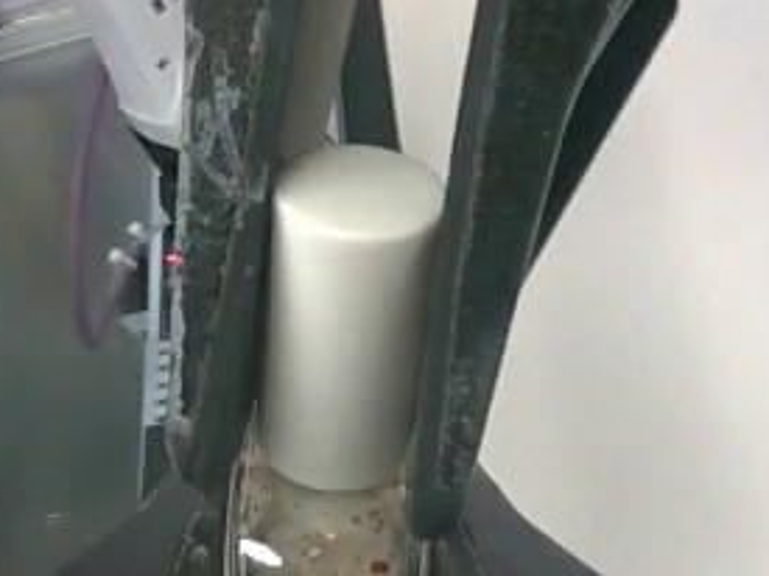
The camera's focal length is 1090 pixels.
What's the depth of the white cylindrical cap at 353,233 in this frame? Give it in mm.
90 millimetres.

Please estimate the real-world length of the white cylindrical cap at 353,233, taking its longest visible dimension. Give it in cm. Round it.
3 centimetres.

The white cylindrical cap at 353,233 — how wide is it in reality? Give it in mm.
13 millimetres.

